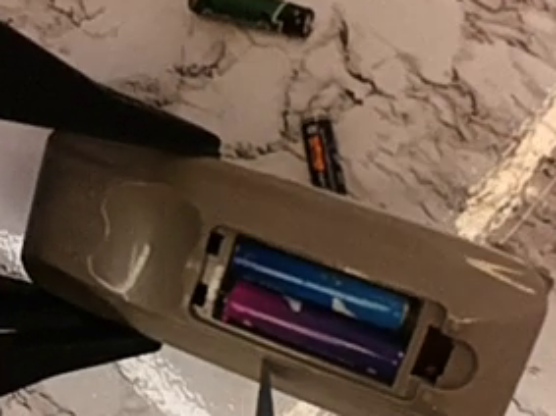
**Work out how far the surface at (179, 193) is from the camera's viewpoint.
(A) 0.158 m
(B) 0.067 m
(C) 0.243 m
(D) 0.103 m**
(A)

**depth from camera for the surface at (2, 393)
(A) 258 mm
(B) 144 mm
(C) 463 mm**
(B)

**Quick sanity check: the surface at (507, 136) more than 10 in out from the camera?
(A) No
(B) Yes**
(A)

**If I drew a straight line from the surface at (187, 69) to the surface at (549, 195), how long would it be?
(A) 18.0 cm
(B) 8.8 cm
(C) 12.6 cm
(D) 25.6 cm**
(C)

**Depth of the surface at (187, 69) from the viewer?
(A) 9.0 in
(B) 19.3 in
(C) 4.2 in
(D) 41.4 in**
(A)

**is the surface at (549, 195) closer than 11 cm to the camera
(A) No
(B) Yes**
(A)

